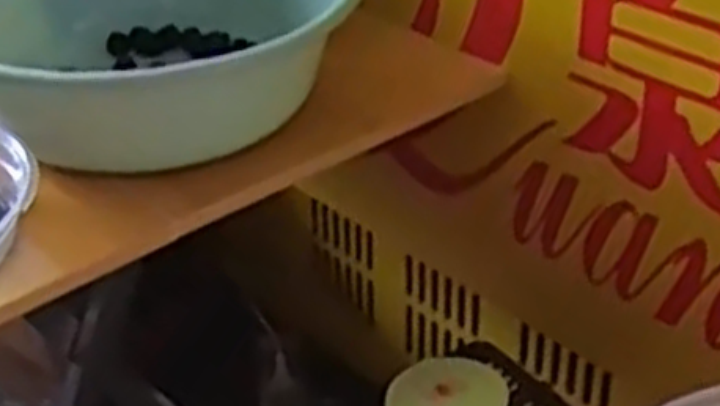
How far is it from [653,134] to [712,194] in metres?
0.06

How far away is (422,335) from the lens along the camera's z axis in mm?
1426

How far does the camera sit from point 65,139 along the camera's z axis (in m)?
0.85

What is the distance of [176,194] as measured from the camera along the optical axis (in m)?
0.86

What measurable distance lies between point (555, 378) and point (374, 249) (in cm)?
30.8

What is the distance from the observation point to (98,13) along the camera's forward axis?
102.9cm

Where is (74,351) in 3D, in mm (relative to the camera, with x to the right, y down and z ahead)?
(-265, 138, 1067)

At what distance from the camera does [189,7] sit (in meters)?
1.10

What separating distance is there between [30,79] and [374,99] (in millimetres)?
269

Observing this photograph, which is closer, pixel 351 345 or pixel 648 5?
pixel 648 5

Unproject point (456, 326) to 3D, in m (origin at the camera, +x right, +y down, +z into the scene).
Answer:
(0.110, 0.141, 1.336)

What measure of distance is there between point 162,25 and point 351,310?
0.60 metres

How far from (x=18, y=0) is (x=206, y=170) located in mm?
231

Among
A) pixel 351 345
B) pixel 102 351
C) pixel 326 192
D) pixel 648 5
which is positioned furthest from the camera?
pixel 351 345

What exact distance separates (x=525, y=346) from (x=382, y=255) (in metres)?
0.26

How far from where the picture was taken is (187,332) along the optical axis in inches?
63.61

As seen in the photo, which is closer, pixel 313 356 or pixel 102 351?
pixel 102 351

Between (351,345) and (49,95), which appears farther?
(351,345)

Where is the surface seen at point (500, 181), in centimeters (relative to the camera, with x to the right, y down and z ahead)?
(12.5, -1.9, 104.6)

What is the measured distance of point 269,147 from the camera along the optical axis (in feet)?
2.99

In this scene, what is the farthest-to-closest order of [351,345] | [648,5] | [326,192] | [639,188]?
[351,345], [326,192], [639,188], [648,5]

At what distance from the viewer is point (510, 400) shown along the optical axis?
0.84 m

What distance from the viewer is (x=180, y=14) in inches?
42.27
